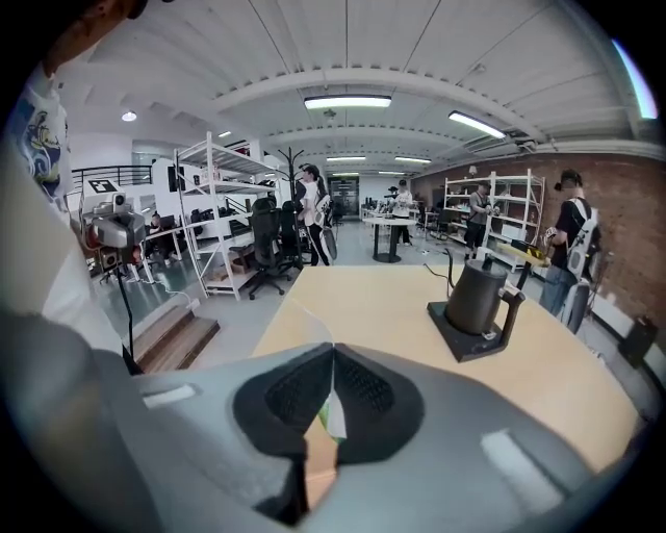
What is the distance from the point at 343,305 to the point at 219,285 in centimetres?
203.1

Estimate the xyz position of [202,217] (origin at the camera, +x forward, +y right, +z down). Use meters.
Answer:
(1.515, -1.599, -0.580)

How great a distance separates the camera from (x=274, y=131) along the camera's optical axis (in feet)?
9.316

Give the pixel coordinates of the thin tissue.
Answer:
(330, 413)

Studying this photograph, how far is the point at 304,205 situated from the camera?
5.991 feet

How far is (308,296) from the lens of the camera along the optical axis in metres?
0.540

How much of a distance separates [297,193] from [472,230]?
3.235m

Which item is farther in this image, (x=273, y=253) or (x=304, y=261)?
(x=304, y=261)

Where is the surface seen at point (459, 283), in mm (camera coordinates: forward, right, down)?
(315, 296, 44)

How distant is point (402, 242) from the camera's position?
396.1cm

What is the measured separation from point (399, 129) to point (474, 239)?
9.829ft

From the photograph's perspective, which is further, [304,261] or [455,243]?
[455,243]

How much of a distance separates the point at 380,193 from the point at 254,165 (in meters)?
4.134

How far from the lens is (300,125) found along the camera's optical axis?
8.960ft

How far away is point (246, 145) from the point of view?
465.2 cm

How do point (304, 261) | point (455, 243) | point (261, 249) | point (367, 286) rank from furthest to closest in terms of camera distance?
point (455, 243), point (304, 261), point (261, 249), point (367, 286)

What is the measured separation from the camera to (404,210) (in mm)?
3310

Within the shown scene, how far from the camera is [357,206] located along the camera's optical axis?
5.291 m
